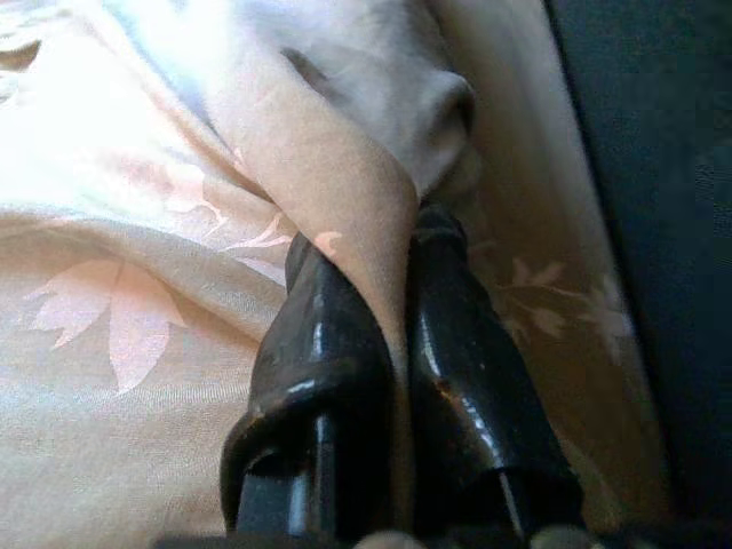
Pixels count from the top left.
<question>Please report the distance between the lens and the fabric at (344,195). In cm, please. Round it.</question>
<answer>7 cm, roughly.</answer>
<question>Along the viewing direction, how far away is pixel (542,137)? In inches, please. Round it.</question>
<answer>15 in or so.</answer>
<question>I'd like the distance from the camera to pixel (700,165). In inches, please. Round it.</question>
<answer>Around 8 in.</answer>
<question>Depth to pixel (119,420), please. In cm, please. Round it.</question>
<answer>Roughly 9 cm from the viewpoint.</answer>
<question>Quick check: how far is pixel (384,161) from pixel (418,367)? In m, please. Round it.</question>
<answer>Roughly 0.03 m in a straight line.</answer>
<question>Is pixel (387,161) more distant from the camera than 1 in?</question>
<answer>Yes.</answer>
